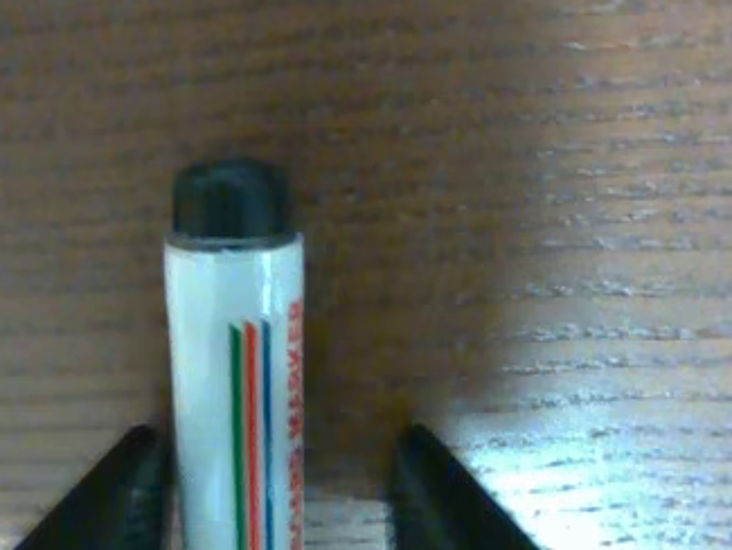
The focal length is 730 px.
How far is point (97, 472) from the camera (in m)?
0.08
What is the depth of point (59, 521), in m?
0.07
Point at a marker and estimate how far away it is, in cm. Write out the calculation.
Position in the image: (235, 242)
Edge pixels: (174, 385), (300, 385)
Size in pixels = 300 - 174 = 126 px
Actual size ≈ 1.4 cm
Depth = focal length · actual size / size in pixels = 730 · 1.4 / 126 = 8.1 cm
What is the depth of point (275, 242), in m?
0.08
